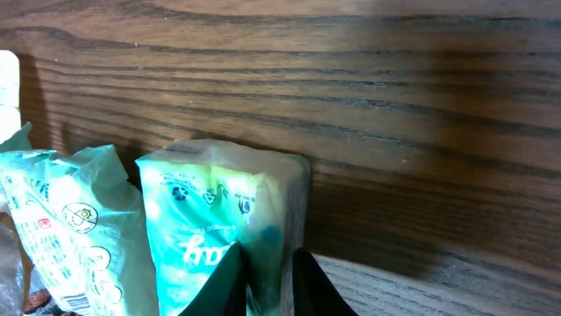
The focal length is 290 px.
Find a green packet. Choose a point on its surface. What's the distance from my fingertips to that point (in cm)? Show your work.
Where the fingertips would meet: pixel (277, 261), depth ≈ 9.5 cm
Green packet: pixel (224, 189), depth ≈ 8.4 cm
Ahead = object depth − fingertip depth = 8.4 − 9.5 = -1.1 cm
Right of the fingertips ≈ -1.6 cm
Down from the fingertips ≈ -2.5 cm
Distance = √(ahead² + right² + down²) = √((-1.1)² + (-1.6)² + (-2.5)²) = 3.2 cm
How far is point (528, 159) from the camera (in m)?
0.069
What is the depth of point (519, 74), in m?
0.065
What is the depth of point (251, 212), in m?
0.081
